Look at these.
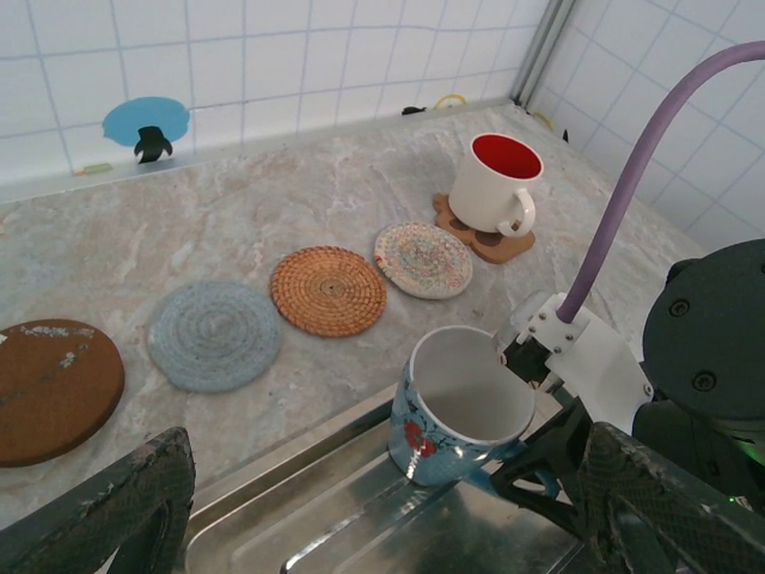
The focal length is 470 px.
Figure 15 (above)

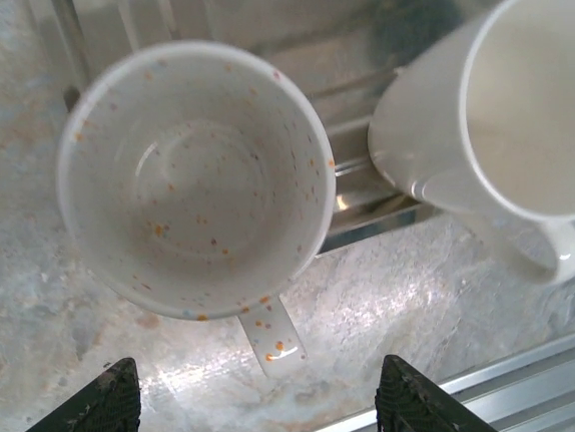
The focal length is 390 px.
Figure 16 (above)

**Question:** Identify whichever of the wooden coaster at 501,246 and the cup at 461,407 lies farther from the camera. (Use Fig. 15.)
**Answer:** The wooden coaster.

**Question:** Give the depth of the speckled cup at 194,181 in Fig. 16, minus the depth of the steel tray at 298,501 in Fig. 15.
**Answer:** -9.9 centimeters.

